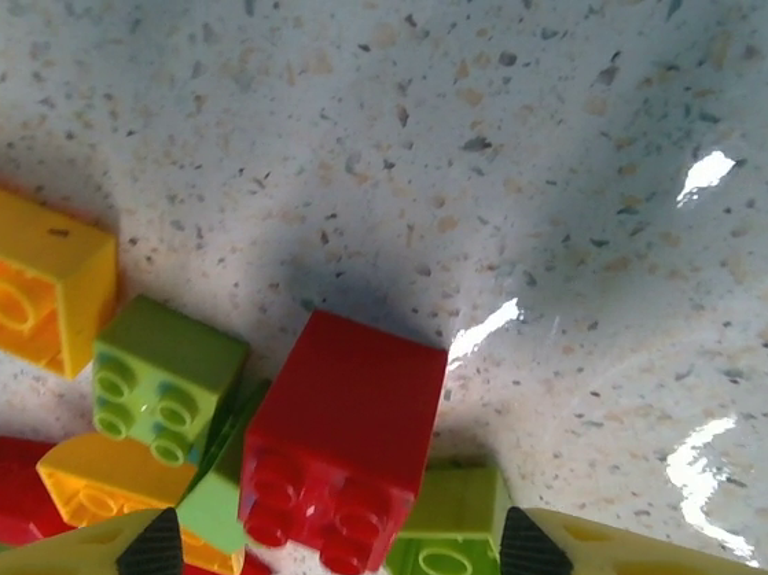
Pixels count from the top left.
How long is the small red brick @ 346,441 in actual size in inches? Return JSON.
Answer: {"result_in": 1.8}
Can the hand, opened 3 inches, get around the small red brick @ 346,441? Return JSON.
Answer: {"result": true}
